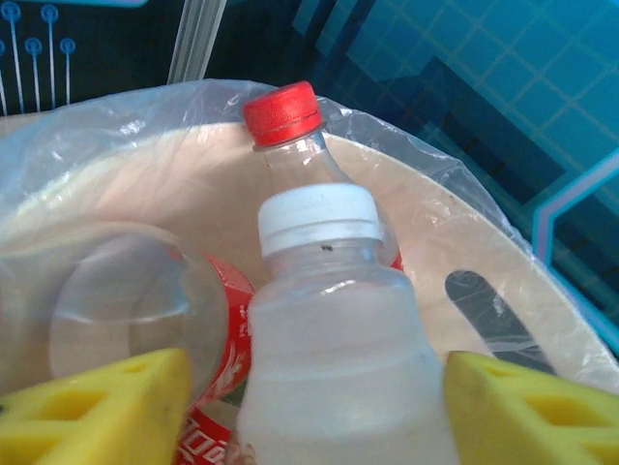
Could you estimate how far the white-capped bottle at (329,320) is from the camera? About 94 mm.
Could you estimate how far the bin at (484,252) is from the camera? About 210 mm.
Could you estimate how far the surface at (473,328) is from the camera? About 231 mm.
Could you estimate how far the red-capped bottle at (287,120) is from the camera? About 146 mm.
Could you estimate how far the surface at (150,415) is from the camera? About 73 mm.
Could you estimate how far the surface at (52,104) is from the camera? About 492 mm.
